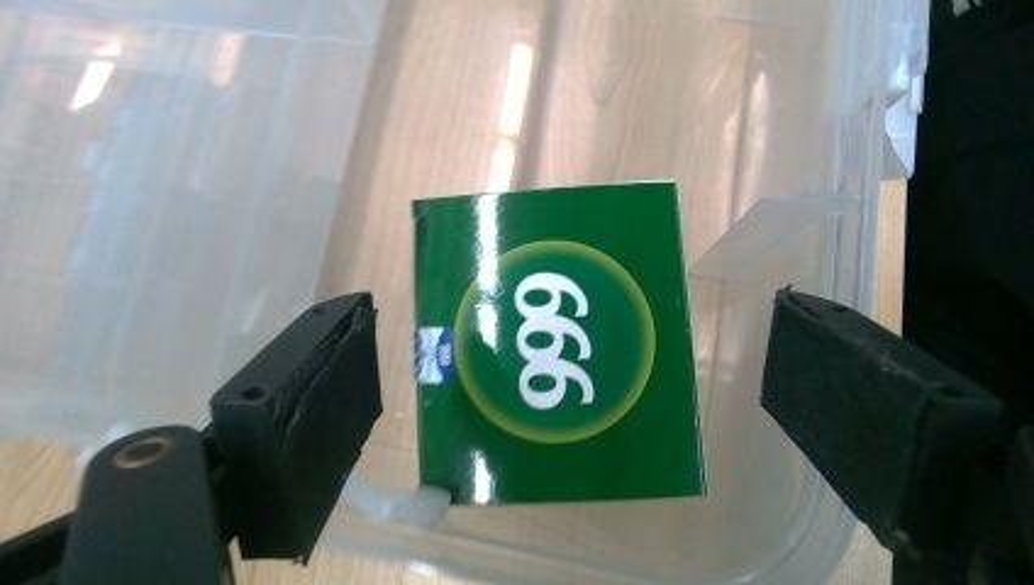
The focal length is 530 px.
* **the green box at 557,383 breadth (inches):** 2.8
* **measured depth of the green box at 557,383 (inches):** 5.4
